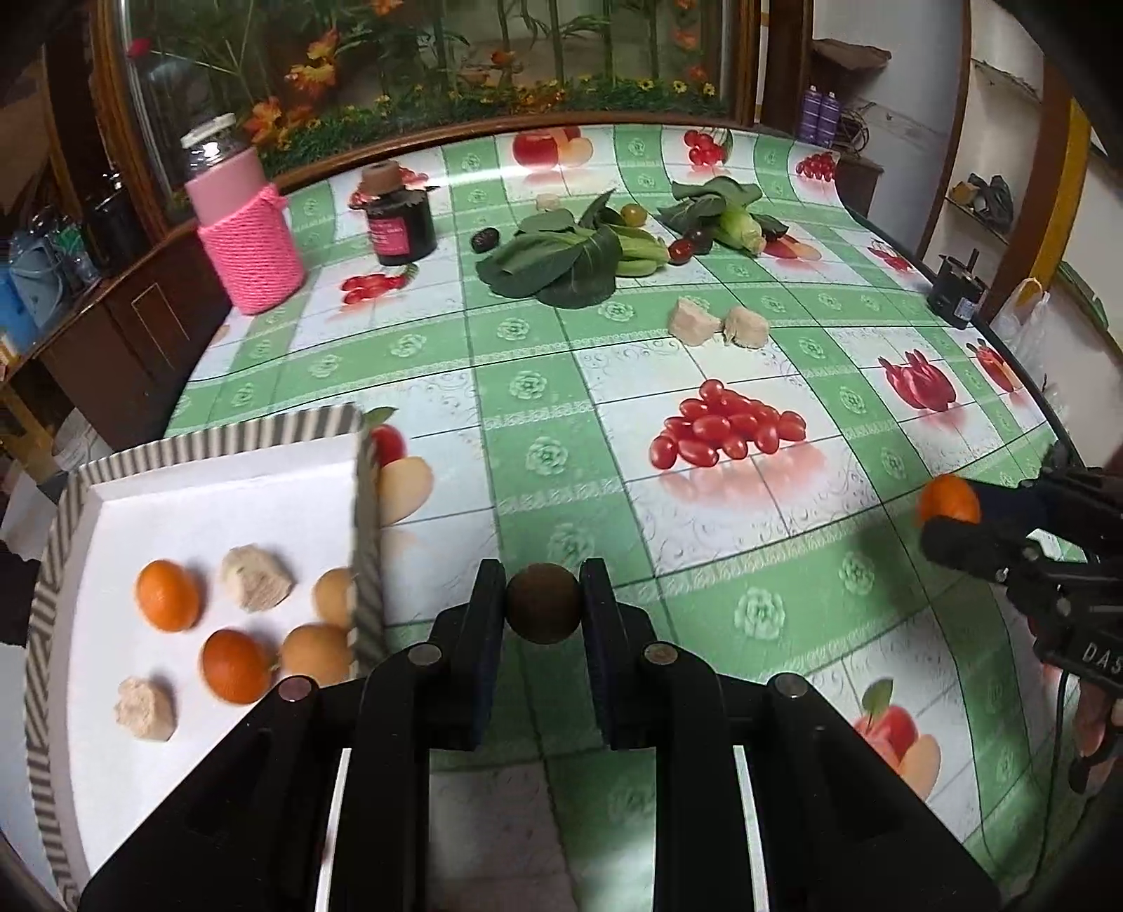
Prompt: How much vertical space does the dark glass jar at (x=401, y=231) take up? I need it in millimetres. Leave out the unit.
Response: 83

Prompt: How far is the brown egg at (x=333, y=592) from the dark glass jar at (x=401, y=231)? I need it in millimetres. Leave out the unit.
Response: 294

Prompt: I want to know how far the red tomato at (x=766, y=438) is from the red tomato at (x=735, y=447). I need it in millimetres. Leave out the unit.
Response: 21

